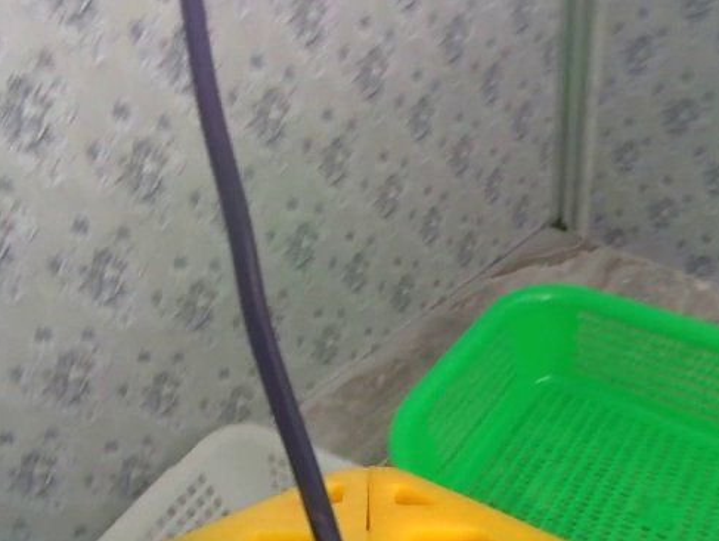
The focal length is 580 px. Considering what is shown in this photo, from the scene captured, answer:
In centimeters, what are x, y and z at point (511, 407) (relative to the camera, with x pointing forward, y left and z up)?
(55.6, -14.7, -13.2)

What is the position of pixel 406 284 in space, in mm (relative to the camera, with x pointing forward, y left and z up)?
(688, -56, -17)

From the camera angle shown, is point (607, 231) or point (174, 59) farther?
point (607, 231)

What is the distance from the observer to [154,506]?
42.1 centimetres

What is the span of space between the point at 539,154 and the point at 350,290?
1.120 ft

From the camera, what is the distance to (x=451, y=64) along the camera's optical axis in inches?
24.00

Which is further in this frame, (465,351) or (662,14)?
(662,14)

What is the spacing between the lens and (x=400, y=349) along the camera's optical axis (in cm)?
67.0

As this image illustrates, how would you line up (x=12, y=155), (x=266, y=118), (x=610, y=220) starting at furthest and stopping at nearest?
(x=610, y=220) → (x=266, y=118) → (x=12, y=155)

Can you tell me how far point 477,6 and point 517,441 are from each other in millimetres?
438

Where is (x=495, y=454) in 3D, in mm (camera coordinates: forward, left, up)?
(520, -123, -166)

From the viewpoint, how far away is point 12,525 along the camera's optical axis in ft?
1.52

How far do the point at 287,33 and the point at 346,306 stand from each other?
285 millimetres

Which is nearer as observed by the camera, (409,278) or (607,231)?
(409,278)

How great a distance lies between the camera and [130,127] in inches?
16.46

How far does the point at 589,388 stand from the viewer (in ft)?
1.84

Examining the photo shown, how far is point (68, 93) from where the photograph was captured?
0.38 meters

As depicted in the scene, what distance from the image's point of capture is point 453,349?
50.6 cm

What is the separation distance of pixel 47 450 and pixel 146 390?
0.288 ft

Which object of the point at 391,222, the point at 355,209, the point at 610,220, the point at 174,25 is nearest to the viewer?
the point at 174,25

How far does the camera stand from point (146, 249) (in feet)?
1.50

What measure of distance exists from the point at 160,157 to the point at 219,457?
23.8 centimetres

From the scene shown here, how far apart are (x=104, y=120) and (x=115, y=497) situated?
1.098 feet
